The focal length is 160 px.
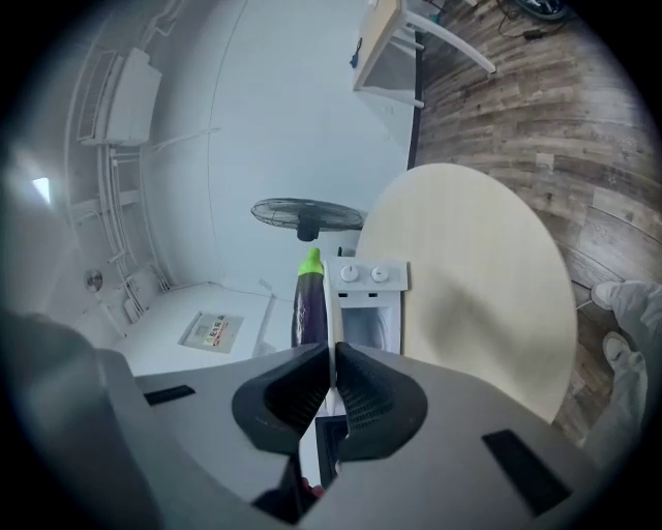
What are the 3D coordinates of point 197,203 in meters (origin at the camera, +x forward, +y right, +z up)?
(1.307, -1.485, 0.682)

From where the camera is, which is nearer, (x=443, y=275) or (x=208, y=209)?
(x=443, y=275)

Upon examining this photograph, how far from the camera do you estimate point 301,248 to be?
168.0 centimetres

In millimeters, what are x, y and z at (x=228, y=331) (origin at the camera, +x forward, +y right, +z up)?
(1244, -997, -615)

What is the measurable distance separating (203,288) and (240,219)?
1.056 m

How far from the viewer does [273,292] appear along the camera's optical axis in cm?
179.9

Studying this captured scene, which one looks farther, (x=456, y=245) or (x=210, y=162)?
(x=210, y=162)

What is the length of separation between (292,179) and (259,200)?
390 mm

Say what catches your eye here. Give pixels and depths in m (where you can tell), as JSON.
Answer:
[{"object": "shoe", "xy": [605, 296]}, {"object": "eggplant", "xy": [307, 300], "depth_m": 0.148}]

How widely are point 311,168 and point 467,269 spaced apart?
1.517m

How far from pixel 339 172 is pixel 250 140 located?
92.1 cm

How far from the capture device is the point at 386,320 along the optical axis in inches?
17.13

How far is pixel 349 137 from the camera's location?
1237 millimetres

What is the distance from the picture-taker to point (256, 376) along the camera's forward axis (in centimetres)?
6.1

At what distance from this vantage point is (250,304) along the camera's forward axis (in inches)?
62.15

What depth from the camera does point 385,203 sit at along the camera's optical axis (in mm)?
583

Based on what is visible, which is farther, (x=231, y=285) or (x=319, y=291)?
(x=231, y=285)

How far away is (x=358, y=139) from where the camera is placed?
125.4cm
